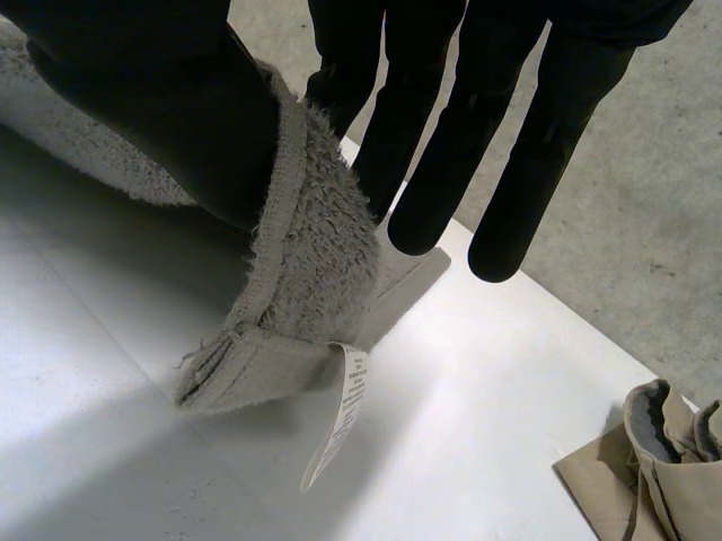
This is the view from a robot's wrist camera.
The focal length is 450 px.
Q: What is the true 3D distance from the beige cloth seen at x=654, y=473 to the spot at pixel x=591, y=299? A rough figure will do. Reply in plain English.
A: The segment joining the beige cloth seen at x=654, y=473 and the spot at pixel x=591, y=299 has a length of 41 cm.
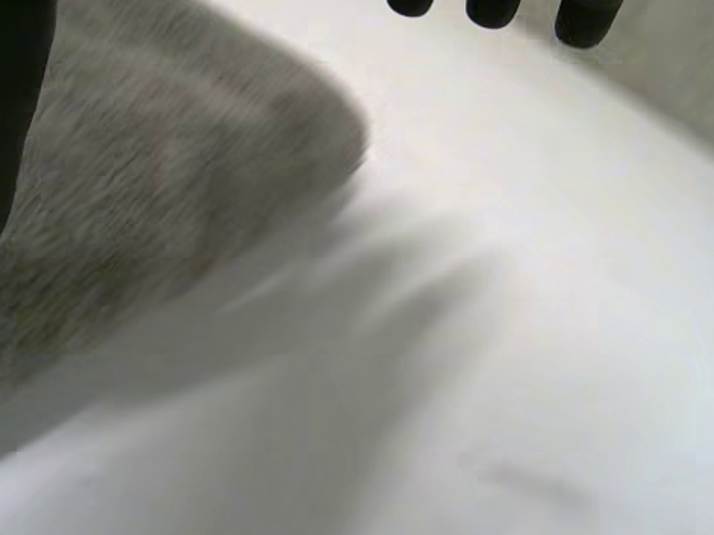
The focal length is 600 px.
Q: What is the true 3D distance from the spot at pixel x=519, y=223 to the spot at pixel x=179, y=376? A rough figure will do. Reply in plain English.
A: The segment joining the spot at pixel x=519, y=223 and the spot at pixel x=179, y=376 has a length of 22 cm.
